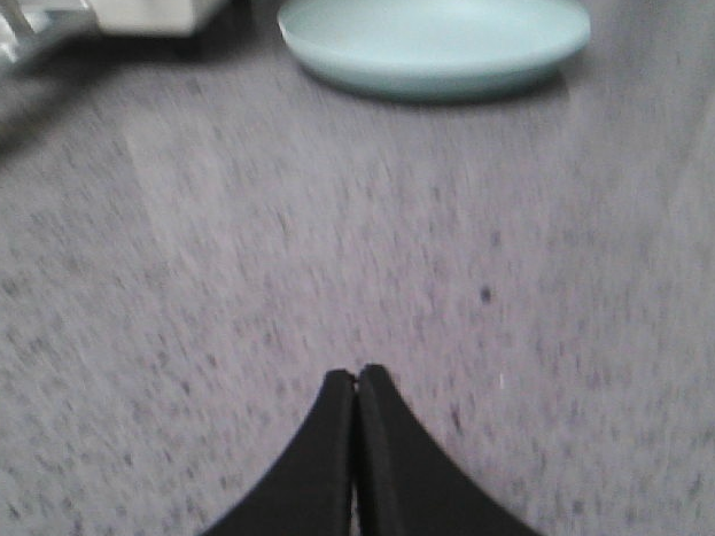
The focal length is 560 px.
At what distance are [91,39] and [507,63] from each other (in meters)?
0.271

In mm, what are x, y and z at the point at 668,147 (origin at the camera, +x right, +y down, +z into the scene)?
(154, -60, 279)

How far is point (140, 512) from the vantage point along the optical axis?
0.457 feet

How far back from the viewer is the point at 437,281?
204 millimetres

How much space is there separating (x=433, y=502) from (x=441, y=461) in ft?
0.034

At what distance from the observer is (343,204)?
24.4cm

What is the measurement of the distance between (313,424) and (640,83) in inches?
13.32

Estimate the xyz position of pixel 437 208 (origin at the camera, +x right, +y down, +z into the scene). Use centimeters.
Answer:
(3.4, -2.6, 24.0)

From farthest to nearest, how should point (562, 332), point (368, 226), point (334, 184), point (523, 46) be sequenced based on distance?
point (523, 46)
point (334, 184)
point (368, 226)
point (562, 332)

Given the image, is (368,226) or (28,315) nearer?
(28,315)

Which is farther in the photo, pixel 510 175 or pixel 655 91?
pixel 655 91

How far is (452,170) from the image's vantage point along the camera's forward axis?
10.44 inches

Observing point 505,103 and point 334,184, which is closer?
point 334,184

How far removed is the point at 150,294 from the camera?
0.201 metres

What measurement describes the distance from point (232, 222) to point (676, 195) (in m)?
0.191

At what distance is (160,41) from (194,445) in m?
0.349

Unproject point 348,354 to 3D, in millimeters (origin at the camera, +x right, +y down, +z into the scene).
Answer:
(-3, 27, 178)

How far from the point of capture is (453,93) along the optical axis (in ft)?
1.002

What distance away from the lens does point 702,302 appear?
194 millimetres

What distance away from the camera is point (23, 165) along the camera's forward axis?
27.3cm

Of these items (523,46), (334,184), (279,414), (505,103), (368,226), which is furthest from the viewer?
(523,46)

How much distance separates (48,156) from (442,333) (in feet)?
0.716

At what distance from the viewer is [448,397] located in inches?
6.47
